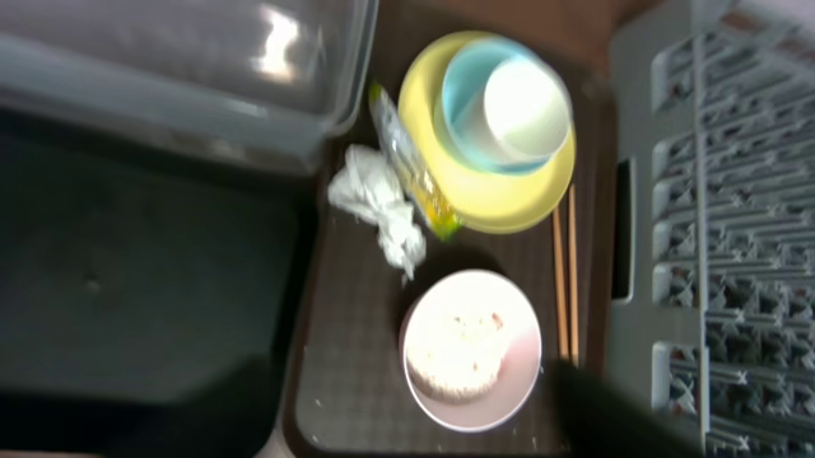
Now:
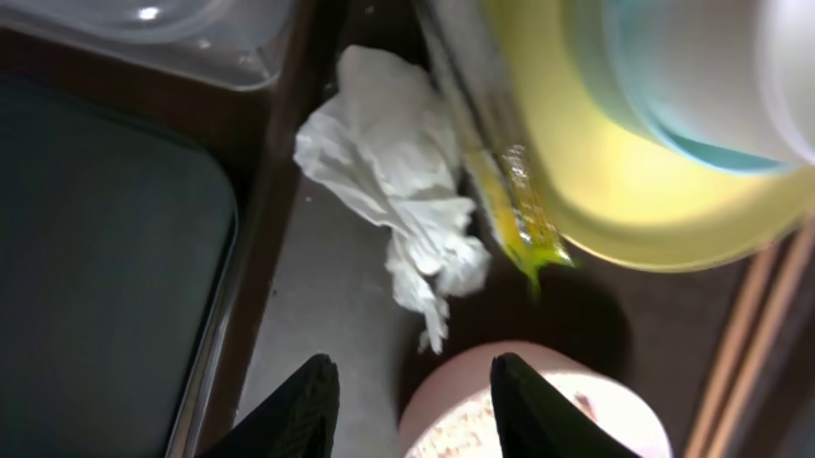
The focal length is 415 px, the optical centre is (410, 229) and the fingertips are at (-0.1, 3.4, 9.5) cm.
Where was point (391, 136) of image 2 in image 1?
[374, 180]
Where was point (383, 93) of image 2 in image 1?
[368, 162]
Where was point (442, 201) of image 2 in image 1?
[400, 206]
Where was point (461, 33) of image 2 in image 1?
[397, 135]
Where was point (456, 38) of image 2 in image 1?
[396, 138]
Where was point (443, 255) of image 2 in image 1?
[405, 233]
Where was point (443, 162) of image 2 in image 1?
[397, 189]
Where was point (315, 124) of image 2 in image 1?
[336, 182]
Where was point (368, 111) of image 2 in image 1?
[361, 171]
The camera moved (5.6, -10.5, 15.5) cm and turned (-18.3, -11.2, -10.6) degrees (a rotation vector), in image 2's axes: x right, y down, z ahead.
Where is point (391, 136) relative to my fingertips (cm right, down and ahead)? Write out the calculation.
Same point in image 1: (374, 180)
Lens distortion: small
Without the rotation = (374, 180) rotated by (18.3, 11.2, 10.6) degrees = (480, 36)
Parallax in y = 36 - 136 = -100 px
Pixels from centre = 36 - 229 = -193 px
Depth = (focal length × move down - pixels from centre × move ahead) / parallax = (415 × (-10.5) - (-193) × 15.5) / (-100) = (-4357.5 - (-2991.5)) / (-100) = -1366 / (-100) = 13.7 cm
Right of the camera = (x - centre x) × depth / focal length = (391 - 410) × 13.7 / 415 = -0.6 cm
Down from the camera = (y - centre y) × depth / focal length = (136 - 229) × 13.7 / 415 = -3.1 cm
Offset = (right, down, depth) - fingertips = (-0.6, -3.1, 13.7) - (-0.1, 3.4, 9.5) = (-0.5, -6.5, 4.2) cm
Between the fingers? no
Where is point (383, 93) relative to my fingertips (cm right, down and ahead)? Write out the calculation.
Same point in image 1: (368, 162)
Lens distortion: small
Without the rotation = (368, 162) rotated by (18.3, 11.2, 10.6) degrees = (477, 14)
Parallax in x = 477 - 383 = 94 px
Pixels from centre = 477 - 410 = 67 px
Depth = (focal length × move right - pixels from centre × move ahead) / parallax = (415 × 5.6 - 67 × 15.5) / 94 = (2324 - 1038.5) / 94 = 1285.5 / 94 = 13.7 cm
Right of the camera = (x - centre x) × depth / focal length = (383 - 410) × 13.7 / 415 = -0.9 cm
Down from the camera = (y - centre y) × depth / focal length = (93 - 229) × 13.7 / 415 = -4.5 cm
Offset = (right, down, depth) - fingertips = (-0.9, -4.5, 13.7) - (-0.1, 3.4, 9.5) = (-0.8, -7.9, 4.2) cm
Between the fingers? no
